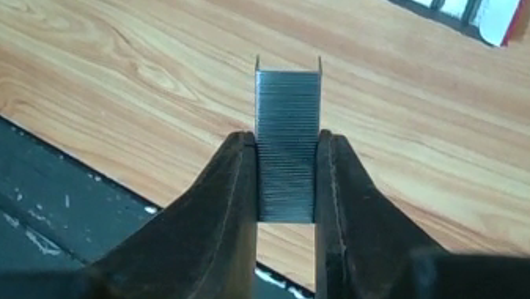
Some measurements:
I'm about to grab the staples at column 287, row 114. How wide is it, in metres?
0.012 metres.
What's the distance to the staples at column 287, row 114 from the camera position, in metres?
0.131 metres.
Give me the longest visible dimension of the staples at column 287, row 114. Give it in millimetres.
31 millimetres.
